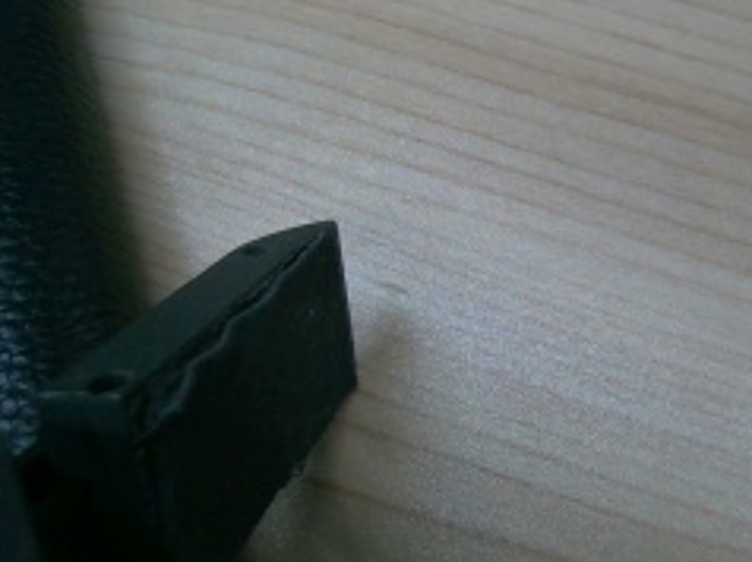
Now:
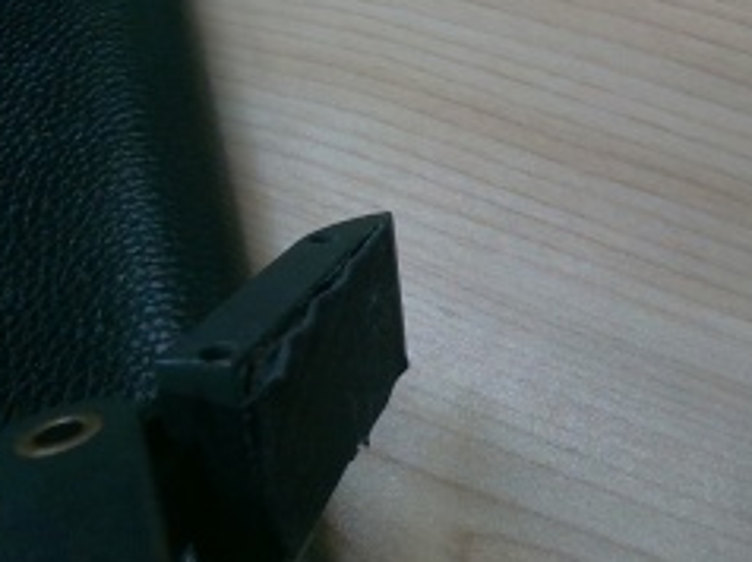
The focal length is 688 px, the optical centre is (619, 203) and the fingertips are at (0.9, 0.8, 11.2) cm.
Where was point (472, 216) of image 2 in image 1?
[420, 166]
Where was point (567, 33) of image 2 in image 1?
out of view
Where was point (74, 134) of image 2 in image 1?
out of view
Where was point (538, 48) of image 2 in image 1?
out of view
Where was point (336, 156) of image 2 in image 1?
[245, 98]
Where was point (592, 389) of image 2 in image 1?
[581, 380]
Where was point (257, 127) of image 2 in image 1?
[143, 67]
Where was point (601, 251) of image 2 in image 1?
[586, 202]
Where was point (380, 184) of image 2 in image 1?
[302, 131]
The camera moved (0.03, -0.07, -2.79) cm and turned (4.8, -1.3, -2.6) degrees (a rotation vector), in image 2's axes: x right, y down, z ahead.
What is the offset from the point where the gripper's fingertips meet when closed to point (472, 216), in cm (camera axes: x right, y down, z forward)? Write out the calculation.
Match in image 1: (420, 166)
Lens distortion: small
With the camera's turn undone = (420, 166) rotated by (-4.8, 1.3, 2.6) degrees = (438, 215)
Disparity in x = 438 − 472 = -34 px
Pixels from centre = 438 − 619 = -181 px
Depth = (focal length × move right − pixels from centre × move ahead) ÷ disparity = (688 × 0.03 − (-181) × (-2.79)) ÷ (-34) = (20.64 − 504.99) ÷ (-34) = -484.35 ÷ (-34) = 14.2 cm
Right of the camera = (x − centre x) × depth ÷ focal length = (472 − 619) × 14.2 ÷ 688 = -3.0 cm
Down from the camera = (y − centre y) × depth ÷ focal length = (216 − 203) × 14.2 ÷ 688 = 0.3 cm
Offset = (right, down, depth) − fingertips = (-3.0, 0.3, 14.2) − (0.9, 0.8, 11.2) = (-3.9, -0.5, 3.0) cm
Between the fingers? no
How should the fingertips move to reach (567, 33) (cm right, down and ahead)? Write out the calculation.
Match in image 1: out of view, so can't triangulate
Estimated depth ≈ 16.5 cm
Right of the camera = (x − centre x) × depth ÷ focal length = (567 − 619) × 16.5 ÷ 688 = -1.2 cm
Down from the camera = (y − centre y) × depth ÷ focal length = (33 − 203) × 16.5 ÷ 688 = -4.1 cm
Offset = (right, down, depth) − fingertips = (-1.2, -4.1, 16.5) − (0.9, 0.8, 11.2) = (-2.1, -4.9, 5.3) cm
Between the fingers? no
